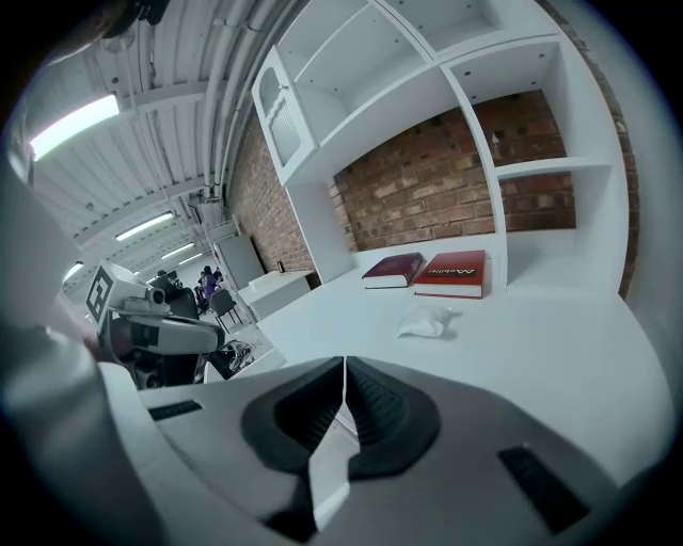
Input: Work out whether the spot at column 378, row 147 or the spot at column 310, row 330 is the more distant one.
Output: The spot at column 378, row 147
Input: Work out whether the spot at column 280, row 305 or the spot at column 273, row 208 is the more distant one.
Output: The spot at column 273, row 208
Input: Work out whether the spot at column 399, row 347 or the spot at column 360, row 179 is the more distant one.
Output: The spot at column 360, row 179
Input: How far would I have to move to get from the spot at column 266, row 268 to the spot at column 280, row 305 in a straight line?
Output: 160 cm
